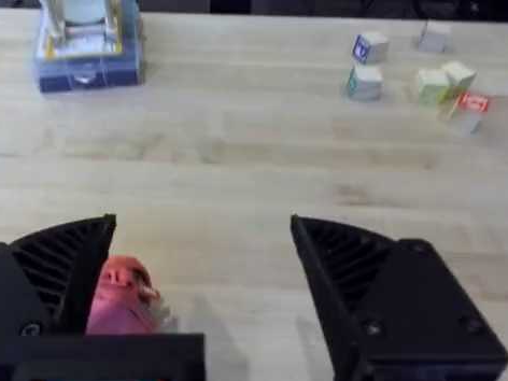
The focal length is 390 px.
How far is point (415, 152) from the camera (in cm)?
43.3
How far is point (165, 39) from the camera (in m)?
0.573
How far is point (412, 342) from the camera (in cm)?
10.3
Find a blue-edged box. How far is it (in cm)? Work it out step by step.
Pixel: (95, 62)
Edges: (36, 51), (141, 41)
Apparent size = √((141 − 36)² + (51 − 41)²) = 105 px
Physical size ≈ 13.1 cm
Distance from the camera = focal length × physical size / apparent size = 390 × 13.1 / 105 = 48.7 cm
